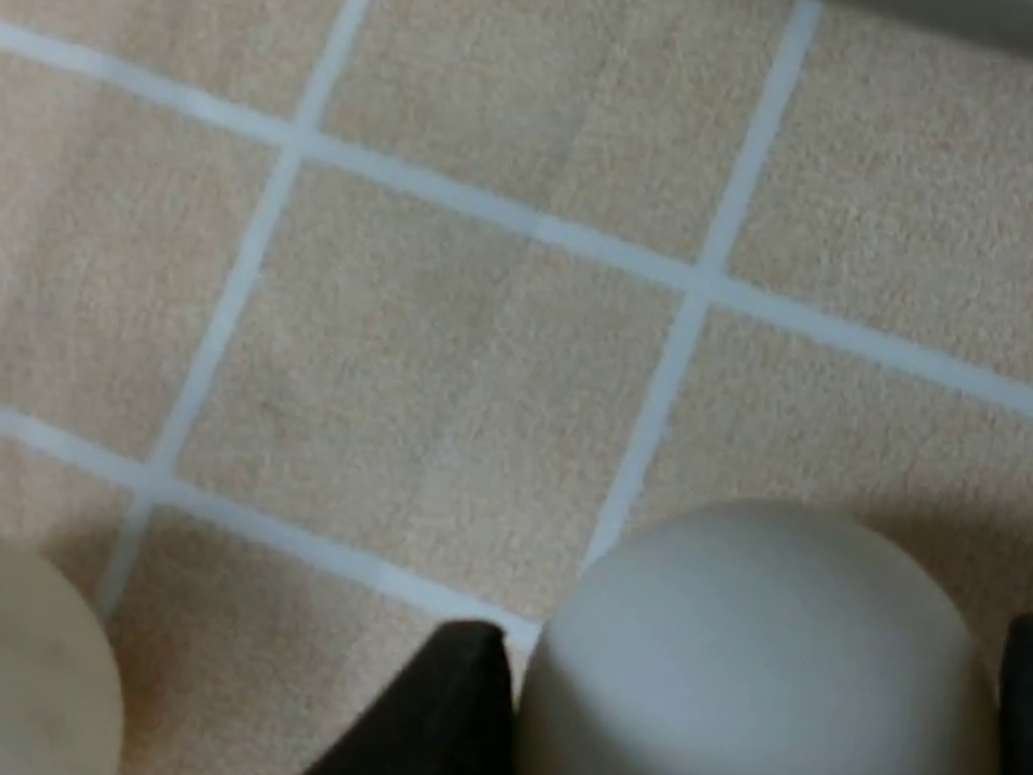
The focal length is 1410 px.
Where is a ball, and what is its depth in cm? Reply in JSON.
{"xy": [755, 713], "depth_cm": 10.1}
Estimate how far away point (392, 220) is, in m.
0.15
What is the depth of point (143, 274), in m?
0.16
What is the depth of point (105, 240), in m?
0.16
